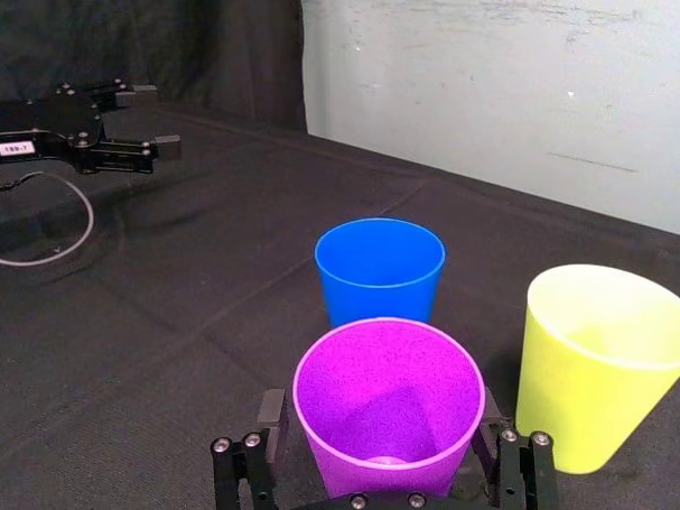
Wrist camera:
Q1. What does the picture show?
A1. A robot gripper is around a purple cup, with a blue cup and a yellow cup nearby on a dark cloth.

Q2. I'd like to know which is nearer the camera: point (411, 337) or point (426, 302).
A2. Point (411, 337)

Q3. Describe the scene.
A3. Three plastic cups, one blue, one purple and one yellow, are on a surface covered with dark cloth. The purple cup is between the jaws of a black gripper at the bottom of the view. Another black robot gripper is at the upper left, and a pale wall is in the background.

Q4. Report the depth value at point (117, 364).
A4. Roughly 0.269 m

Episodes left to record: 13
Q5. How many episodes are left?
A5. 13 episodes

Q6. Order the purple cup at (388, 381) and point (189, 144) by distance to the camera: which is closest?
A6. The purple cup at (388, 381)

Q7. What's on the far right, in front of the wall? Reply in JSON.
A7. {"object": "yellow cup"}

